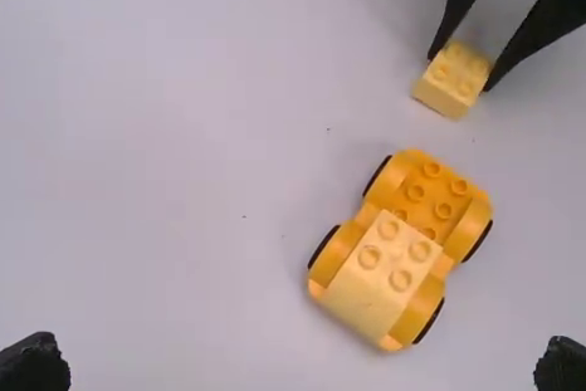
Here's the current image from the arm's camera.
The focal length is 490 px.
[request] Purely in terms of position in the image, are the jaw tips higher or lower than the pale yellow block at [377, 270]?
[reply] lower
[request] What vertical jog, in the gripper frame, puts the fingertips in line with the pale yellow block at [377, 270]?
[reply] down: 5.3 cm
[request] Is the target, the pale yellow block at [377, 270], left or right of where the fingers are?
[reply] right
